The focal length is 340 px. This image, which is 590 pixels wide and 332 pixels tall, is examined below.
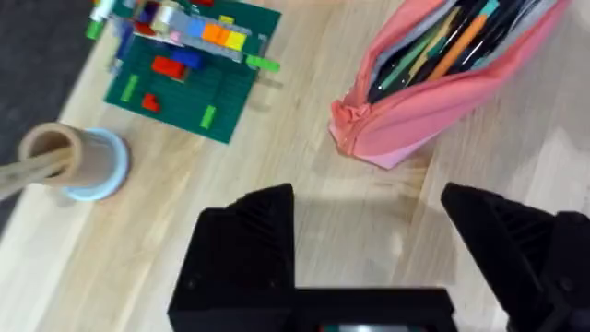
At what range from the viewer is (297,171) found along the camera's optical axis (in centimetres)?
34.3

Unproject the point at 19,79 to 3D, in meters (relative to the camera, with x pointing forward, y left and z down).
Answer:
(1.440, 1.170, -0.385)

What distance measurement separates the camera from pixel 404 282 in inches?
12.26

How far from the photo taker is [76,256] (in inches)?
13.98

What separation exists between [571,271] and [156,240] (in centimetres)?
33.3

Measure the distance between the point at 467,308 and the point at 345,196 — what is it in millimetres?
147

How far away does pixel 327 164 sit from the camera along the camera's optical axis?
0.341m

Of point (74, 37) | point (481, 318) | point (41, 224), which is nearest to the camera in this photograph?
point (481, 318)

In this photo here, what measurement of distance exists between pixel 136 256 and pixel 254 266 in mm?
275

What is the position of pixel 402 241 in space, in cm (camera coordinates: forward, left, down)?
(31.8, -10.4, 6.8)

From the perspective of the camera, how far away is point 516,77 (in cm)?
33.2

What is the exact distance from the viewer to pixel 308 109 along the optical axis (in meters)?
0.354

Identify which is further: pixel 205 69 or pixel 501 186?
pixel 205 69

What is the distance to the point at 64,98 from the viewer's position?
4.558ft

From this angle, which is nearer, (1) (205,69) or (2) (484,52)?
(2) (484,52)

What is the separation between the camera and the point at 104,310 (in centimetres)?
34.1

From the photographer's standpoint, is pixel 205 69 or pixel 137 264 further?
pixel 205 69

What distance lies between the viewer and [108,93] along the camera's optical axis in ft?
1.261

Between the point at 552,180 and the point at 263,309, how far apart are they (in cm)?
33.1

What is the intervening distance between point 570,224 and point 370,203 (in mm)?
184

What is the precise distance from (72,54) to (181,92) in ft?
4.558

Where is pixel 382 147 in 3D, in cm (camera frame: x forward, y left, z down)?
(30.4, -8.1, -2.0)

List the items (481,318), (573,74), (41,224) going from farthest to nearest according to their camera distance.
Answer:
(41,224)
(573,74)
(481,318)
